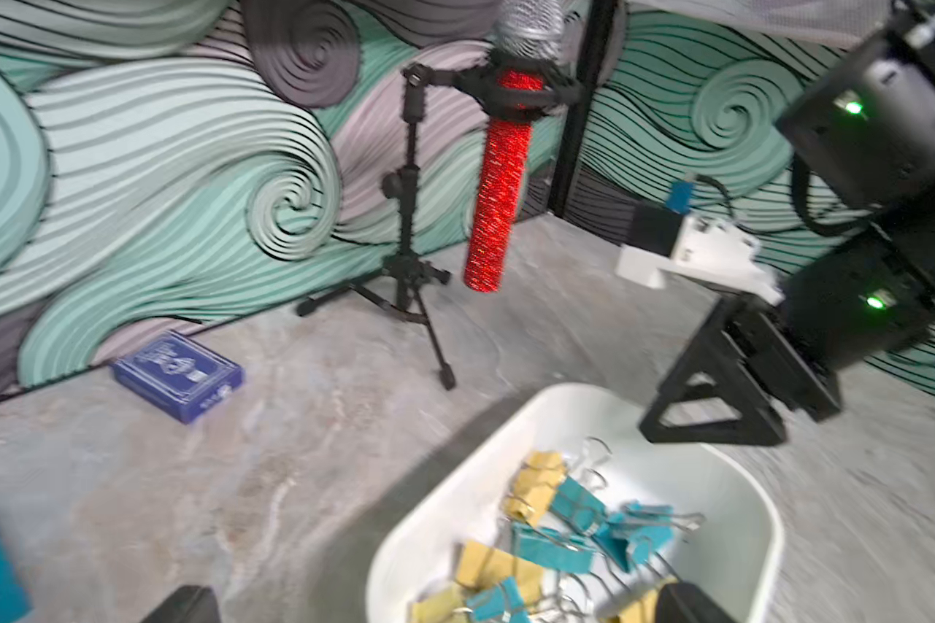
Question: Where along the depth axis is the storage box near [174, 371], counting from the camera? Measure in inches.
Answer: 16.1 inches.

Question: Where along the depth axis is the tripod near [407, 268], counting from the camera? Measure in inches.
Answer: 18.9 inches.

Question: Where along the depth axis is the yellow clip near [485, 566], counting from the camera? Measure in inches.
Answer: 12.2 inches.

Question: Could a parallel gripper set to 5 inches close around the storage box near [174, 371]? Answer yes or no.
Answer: Yes.

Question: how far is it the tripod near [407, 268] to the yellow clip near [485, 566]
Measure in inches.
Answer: 10.5 inches.

